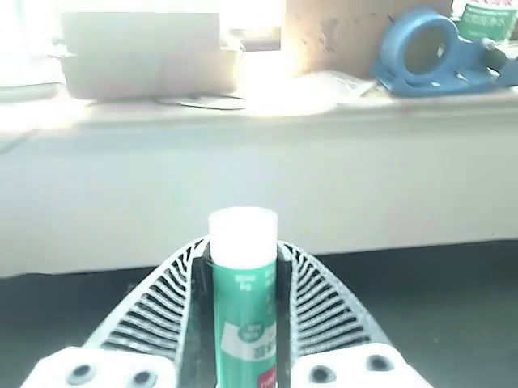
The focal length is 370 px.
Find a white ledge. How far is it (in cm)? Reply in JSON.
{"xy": [259, 179], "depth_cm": 45.9}
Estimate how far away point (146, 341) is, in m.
0.086
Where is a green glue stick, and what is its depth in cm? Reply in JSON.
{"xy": [244, 316], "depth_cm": 12.1}
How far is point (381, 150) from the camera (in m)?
0.442
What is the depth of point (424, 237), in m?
0.538
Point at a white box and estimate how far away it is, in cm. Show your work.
Location: (146, 52)
Edges: (65, 56), (234, 56)
Span in pixels = 234 − 65 = 169 px
Real span ≈ 16.8 cm
Distance = focal length × real span / span in pixels = 370 × 16.8 / 169 = 36.8 cm
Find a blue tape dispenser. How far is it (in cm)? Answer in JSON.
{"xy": [425, 52], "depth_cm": 43.7}
